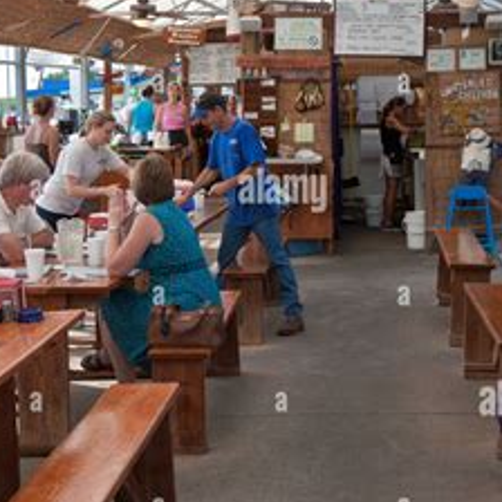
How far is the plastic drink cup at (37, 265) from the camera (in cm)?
536.7
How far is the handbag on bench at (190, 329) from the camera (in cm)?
545.3
